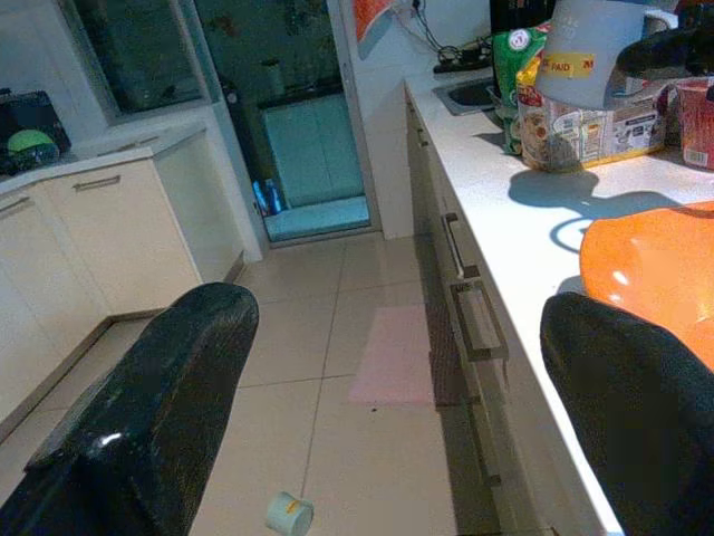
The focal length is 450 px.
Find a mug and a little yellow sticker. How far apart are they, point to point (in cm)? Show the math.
Mug: pixel (591, 30), depth ≈ 31.6 cm
Little yellow sticker: pixel (561, 64), depth ≈ 34.1 cm
Offset in the image plane ≈ 1.6 cm
Depth offset = 34.1 - 31.6 = 2.5 cm
Distance = √(offset in the image plane² + depth offset²) = √(1.6² + 2.5²) = 3.0 cm
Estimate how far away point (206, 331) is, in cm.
7.5
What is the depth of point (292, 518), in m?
0.961
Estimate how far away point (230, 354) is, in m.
0.084
